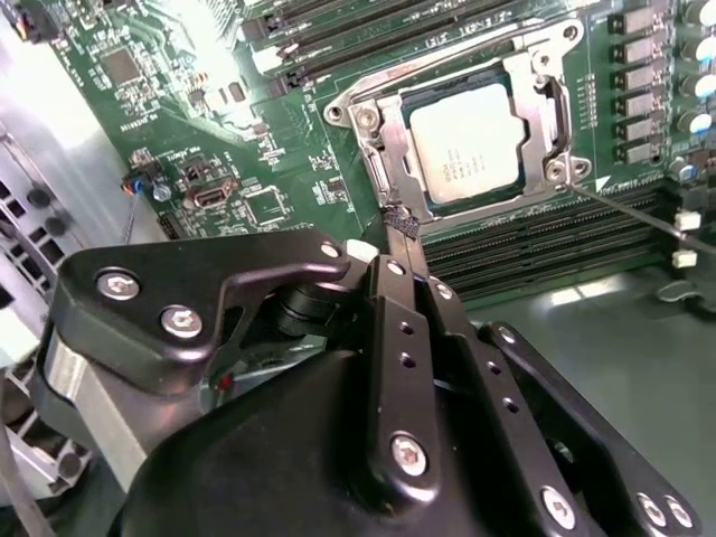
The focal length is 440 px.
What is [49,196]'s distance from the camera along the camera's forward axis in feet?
0.72

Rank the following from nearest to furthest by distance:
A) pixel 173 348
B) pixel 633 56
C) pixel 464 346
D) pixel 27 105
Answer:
pixel 173 348, pixel 464 346, pixel 633 56, pixel 27 105

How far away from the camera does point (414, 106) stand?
0.573 feet

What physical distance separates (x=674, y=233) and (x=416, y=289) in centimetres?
14.0

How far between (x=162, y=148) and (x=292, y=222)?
0.07m

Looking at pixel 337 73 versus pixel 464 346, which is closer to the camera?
pixel 464 346

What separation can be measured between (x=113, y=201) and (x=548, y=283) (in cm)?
22.3

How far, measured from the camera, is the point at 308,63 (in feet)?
0.55

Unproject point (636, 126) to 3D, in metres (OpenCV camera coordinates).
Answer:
(0.112, -0.056, 0.176)

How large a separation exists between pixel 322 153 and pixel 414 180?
0.04m

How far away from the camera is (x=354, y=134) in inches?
7.35

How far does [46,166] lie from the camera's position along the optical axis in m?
0.21

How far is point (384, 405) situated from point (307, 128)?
0.14 meters

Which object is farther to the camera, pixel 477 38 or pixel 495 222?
pixel 495 222

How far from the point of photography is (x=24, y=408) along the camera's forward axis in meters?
0.19

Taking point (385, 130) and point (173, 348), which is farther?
point (385, 130)

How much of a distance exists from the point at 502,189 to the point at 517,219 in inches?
0.77

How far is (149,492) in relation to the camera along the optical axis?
0.05m

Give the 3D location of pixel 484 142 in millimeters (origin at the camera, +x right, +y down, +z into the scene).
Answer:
(52, -50, 180)

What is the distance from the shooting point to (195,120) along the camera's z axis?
184 mm

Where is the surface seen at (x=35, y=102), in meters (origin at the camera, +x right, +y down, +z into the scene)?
(-0.143, -0.073, 0.194)

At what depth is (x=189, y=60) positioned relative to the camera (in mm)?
172

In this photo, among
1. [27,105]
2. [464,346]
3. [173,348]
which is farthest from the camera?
[27,105]
